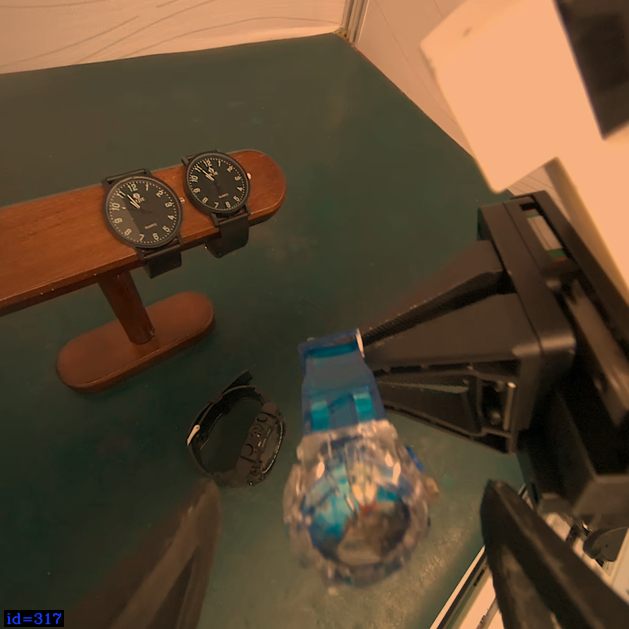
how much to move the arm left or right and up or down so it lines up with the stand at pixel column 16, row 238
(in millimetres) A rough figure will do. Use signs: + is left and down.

168, -35

